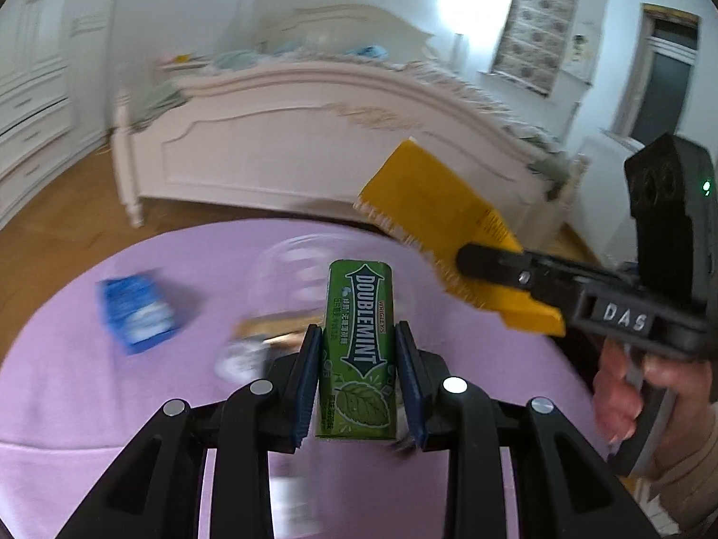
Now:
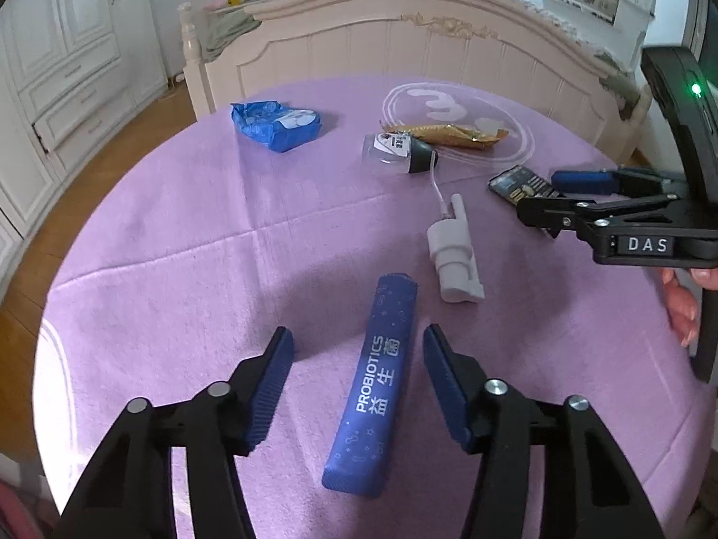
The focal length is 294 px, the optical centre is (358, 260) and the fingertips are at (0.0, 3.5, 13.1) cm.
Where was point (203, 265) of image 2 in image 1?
[89, 470]
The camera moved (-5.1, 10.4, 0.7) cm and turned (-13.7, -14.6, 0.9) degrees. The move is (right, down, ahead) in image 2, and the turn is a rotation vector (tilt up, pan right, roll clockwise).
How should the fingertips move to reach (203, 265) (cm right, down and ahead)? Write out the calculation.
Same point in image 1: (89, 470)
Lens distortion: too large to triangulate
Depth ≈ 14.7 cm
Right of the camera ≈ -8.6 cm
Down from the camera ≈ 0.2 cm
Offset = (right, down, depth) - fingertips = (-8.6, 0.2, 14.7) - (0.0, 3.5, 13.1) = (-8.6, -3.3, 1.6) cm
Between the fingers? no
